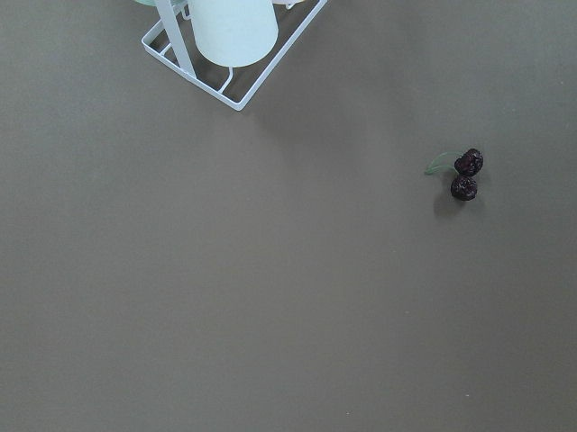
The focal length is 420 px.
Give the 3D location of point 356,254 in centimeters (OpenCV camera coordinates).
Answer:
(6.7, 3.6, 41.6)

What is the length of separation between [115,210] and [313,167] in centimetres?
20.5

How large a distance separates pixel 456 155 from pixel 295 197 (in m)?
0.177

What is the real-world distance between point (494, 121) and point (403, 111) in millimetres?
99

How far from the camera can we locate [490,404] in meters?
0.385

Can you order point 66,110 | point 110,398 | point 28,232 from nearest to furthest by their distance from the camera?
point 110,398 < point 28,232 < point 66,110

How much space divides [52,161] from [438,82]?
421mm

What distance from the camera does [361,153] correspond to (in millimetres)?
442

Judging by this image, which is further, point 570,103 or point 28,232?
point 570,103

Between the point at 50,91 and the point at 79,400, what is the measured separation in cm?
32.1

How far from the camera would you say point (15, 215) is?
1.378 feet

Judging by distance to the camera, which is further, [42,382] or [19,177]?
[19,177]

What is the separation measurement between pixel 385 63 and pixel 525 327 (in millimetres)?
310

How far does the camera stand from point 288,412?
381 millimetres

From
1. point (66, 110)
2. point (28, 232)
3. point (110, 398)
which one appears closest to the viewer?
point (110, 398)

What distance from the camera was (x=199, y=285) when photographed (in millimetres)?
406

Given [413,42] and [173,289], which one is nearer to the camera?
[173,289]

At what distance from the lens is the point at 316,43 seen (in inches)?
18.60

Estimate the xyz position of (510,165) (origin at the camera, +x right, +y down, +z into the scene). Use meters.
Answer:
(0.233, -0.056, 0.441)

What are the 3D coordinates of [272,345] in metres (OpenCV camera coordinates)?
(-0.015, 0.119, 0.395)

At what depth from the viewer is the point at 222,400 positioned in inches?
15.05

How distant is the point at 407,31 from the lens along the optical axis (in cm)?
47.8

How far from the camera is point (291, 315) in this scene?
0.401 metres
